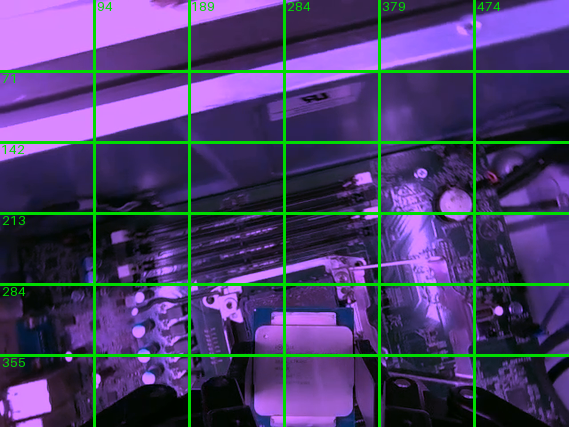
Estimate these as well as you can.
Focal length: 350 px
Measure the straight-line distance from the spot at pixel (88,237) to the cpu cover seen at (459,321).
approximately 0.24 m
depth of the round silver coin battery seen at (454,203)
approximately 0.21 m
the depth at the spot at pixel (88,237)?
approximately 0.22 m
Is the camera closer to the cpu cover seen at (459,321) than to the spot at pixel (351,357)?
no
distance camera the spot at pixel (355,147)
approximately 0.19 m
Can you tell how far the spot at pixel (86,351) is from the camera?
approximately 0.22 m
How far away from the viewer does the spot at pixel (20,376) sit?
approximately 0.20 m
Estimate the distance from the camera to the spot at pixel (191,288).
approximately 0.22 m
